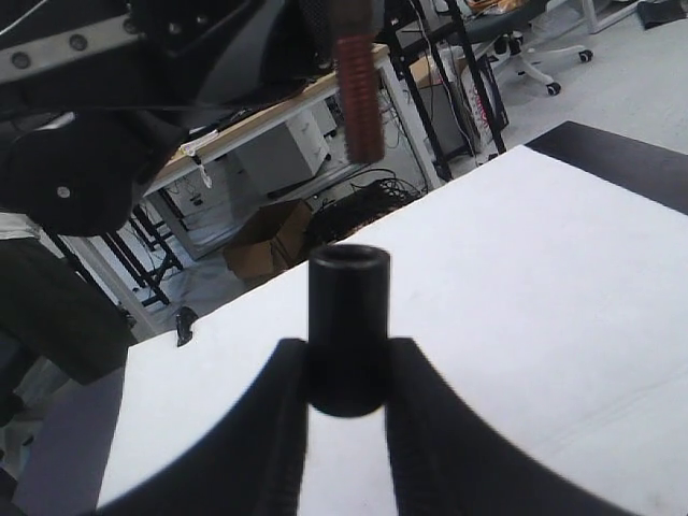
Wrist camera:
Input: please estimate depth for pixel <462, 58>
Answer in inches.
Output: Looks like 92.3 in.
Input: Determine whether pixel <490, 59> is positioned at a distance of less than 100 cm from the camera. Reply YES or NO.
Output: NO
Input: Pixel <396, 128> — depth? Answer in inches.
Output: About 127.8 in.
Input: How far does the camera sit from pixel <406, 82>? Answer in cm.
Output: About 196.0 cm from the camera.
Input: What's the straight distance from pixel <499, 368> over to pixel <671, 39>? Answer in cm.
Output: About 280.0 cm apart.
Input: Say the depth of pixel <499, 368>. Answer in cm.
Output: That's 41.1 cm.
